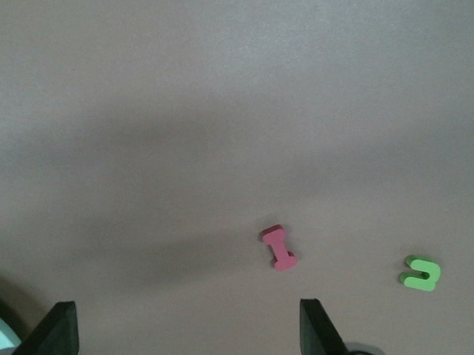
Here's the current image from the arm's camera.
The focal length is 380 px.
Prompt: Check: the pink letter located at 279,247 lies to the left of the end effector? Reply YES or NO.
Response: NO.

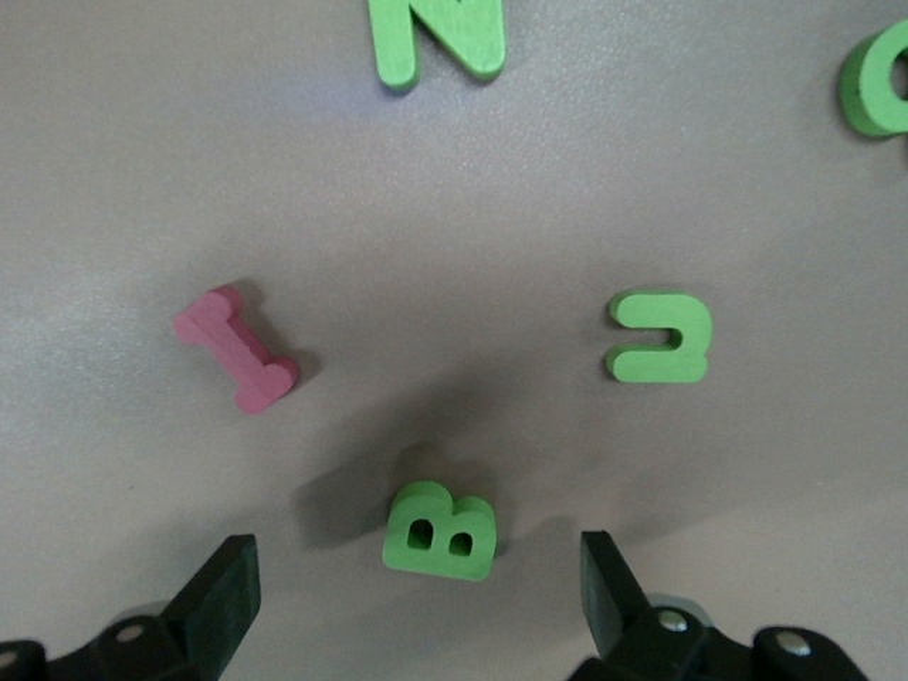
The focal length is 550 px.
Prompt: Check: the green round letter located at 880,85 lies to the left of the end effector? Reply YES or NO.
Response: NO.

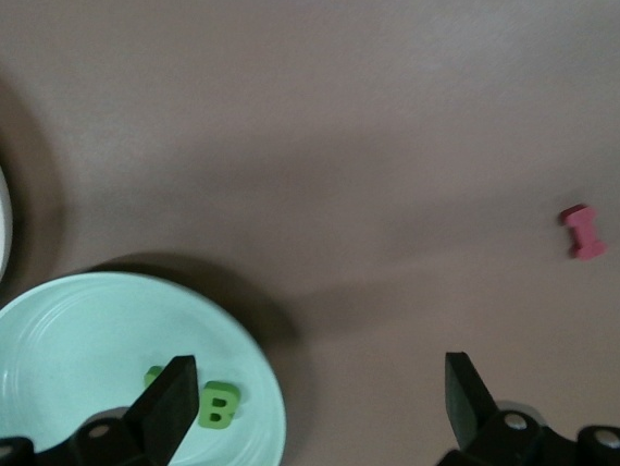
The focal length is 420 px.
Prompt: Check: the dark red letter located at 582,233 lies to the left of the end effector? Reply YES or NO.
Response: NO.

